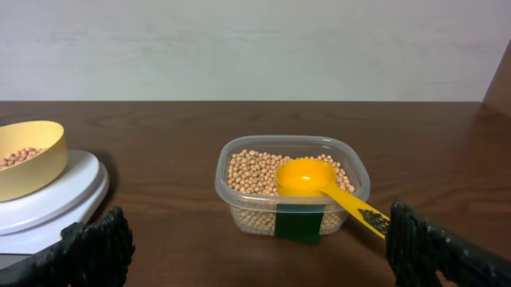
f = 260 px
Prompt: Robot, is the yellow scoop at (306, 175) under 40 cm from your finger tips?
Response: yep

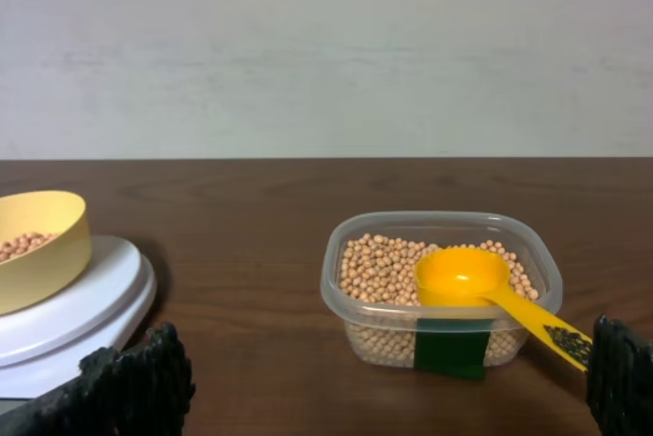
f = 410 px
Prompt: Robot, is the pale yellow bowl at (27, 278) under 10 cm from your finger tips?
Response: nope

